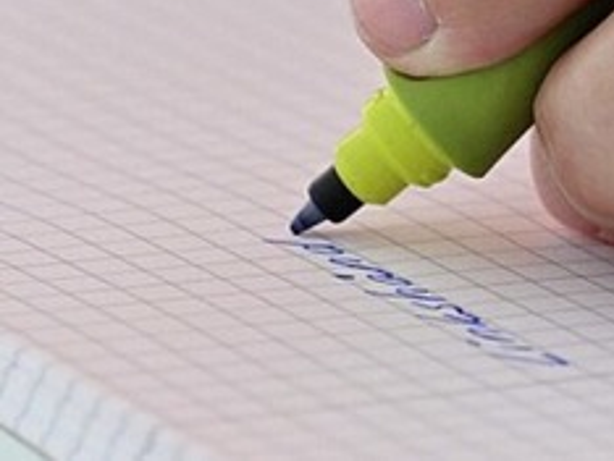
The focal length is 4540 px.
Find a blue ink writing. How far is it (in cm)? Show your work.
Position in the image: (421, 302)
Edges: (274, 239), (568, 365)
Span in the image = √((568 − 274)² + (365 − 239)²) = 320 px
True span ≈ 2.9 cm
Distance = focal length × true span / span in the image = 4540 × 2.9 / 320 = 41.1 cm
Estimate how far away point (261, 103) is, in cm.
47.4
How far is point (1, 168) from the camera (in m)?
0.448
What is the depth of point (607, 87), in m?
0.404
